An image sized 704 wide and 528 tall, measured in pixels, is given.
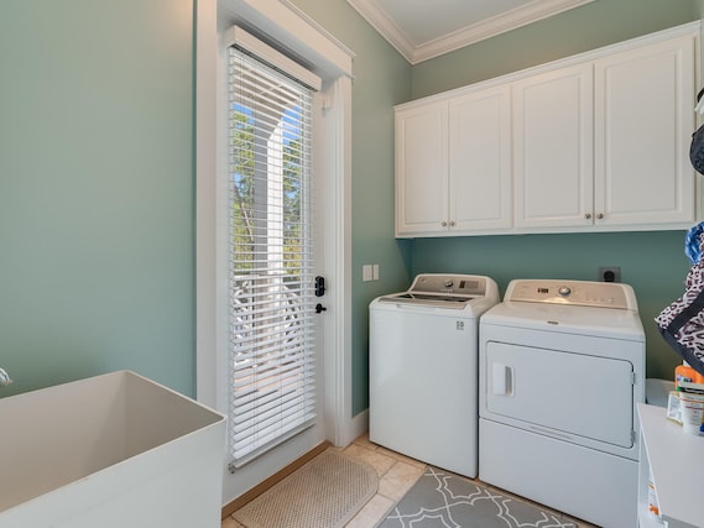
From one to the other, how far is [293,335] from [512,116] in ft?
6.23

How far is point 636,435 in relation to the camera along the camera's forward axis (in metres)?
1.56

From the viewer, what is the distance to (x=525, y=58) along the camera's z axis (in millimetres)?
2494

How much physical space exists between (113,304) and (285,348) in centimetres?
93

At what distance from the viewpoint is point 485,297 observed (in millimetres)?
2305

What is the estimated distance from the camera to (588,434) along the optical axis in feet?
5.41

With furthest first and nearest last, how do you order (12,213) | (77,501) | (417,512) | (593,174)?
(593,174) > (417,512) > (12,213) > (77,501)

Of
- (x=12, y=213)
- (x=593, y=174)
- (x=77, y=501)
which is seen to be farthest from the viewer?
(x=593, y=174)

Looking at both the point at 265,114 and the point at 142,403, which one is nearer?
the point at 142,403

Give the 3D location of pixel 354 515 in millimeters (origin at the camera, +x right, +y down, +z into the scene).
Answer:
(6, 1181, 1640)

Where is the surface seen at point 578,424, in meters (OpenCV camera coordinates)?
(1.04, 0.74, 1.67)

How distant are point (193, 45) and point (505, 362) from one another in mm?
2045

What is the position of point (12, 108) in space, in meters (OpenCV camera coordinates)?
(-0.97, -0.44, 0.94)

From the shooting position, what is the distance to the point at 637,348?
1.55m

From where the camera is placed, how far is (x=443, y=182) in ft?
8.11

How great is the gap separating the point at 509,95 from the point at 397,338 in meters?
1.67

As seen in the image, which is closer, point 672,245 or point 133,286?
point 133,286

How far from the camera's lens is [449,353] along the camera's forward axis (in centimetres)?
198

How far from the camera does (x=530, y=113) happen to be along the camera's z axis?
2181 millimetres

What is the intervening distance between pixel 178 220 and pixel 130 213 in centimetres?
18

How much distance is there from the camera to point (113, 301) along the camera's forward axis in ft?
3.83

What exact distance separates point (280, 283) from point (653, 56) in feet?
7.44

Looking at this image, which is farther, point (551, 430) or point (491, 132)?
point (491, 132)
